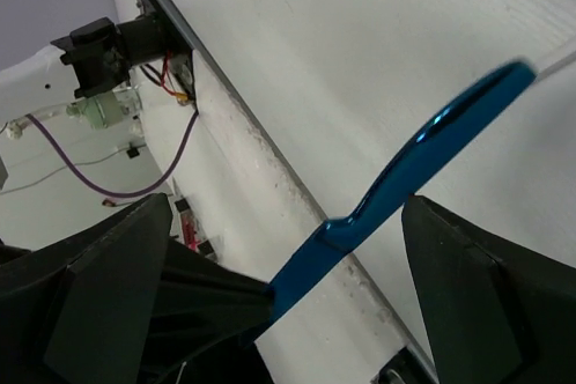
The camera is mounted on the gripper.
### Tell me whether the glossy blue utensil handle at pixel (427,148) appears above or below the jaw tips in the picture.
In the picture, the glossy blue utensil handle at pixel (427,148) is above the jaw tips.

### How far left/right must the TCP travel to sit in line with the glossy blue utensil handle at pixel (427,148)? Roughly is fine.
5 centimeters right or so.

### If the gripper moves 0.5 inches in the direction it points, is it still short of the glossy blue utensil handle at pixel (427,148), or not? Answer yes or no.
yes

